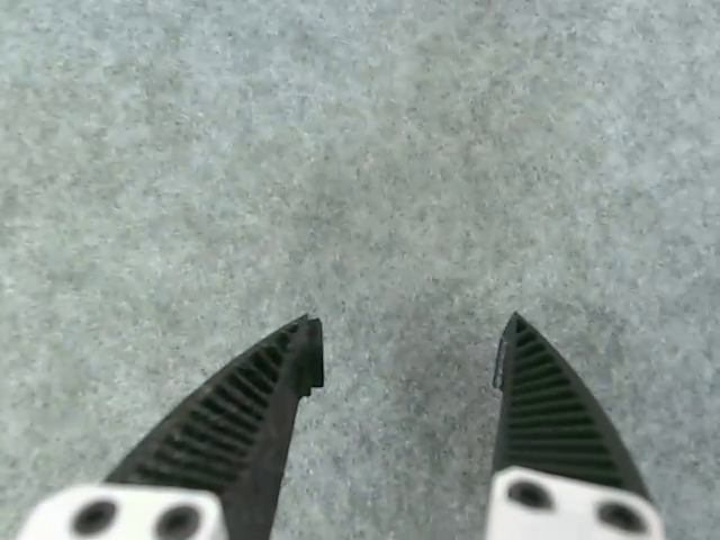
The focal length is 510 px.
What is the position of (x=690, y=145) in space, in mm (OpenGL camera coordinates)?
(107, 38, -163)

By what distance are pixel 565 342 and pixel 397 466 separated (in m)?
0.063

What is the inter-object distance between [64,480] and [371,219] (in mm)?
118

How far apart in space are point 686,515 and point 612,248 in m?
0.083

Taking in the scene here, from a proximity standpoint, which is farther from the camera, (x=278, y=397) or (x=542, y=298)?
(x=542, y=298)

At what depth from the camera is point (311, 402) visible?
0.501 ft

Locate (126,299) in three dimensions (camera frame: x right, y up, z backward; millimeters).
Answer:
(-68, -11, -154)

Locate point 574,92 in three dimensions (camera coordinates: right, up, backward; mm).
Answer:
(70, 54, -163)

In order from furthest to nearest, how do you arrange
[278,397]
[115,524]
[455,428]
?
[455,428]
[278,397]
[115,524]

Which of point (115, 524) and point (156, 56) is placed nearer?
point (115, 524)

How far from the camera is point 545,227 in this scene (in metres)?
0.159

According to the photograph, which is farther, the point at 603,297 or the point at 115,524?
the point at 603,297

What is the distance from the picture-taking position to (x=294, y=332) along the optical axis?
124mm

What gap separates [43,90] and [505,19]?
0.482 feet

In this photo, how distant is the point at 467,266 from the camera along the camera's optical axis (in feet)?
0.517

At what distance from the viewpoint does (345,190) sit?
6.24 inches

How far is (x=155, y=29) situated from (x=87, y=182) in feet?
0.172

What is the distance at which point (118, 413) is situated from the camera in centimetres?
15.1

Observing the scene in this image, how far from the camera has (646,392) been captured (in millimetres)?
156

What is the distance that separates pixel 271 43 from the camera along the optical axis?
6.37 inches

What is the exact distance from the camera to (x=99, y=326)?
0.502 ft

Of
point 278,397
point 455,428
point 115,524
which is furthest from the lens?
point 455,428

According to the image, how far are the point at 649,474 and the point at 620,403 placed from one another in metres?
0.023
